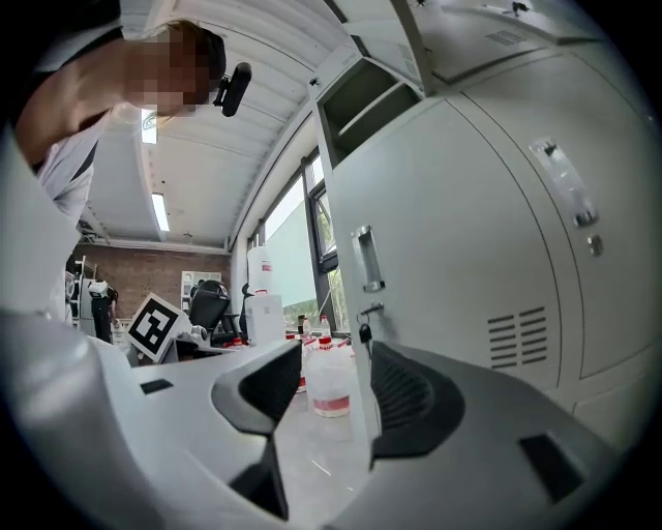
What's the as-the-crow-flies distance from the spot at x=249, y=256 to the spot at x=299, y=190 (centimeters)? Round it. 115
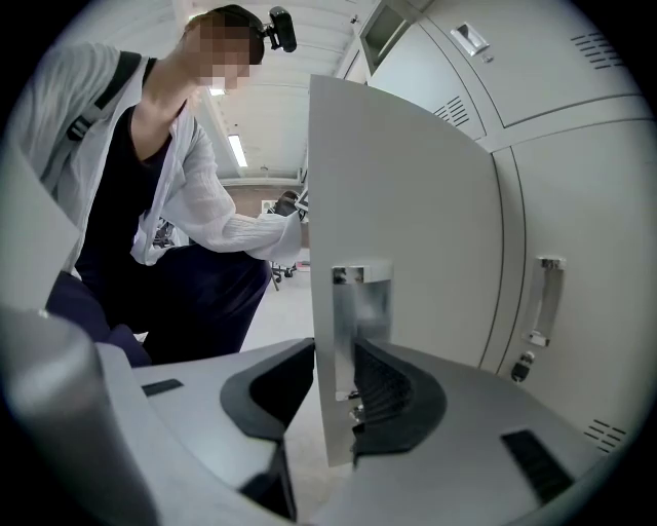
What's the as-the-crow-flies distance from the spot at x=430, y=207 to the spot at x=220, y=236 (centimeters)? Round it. 34
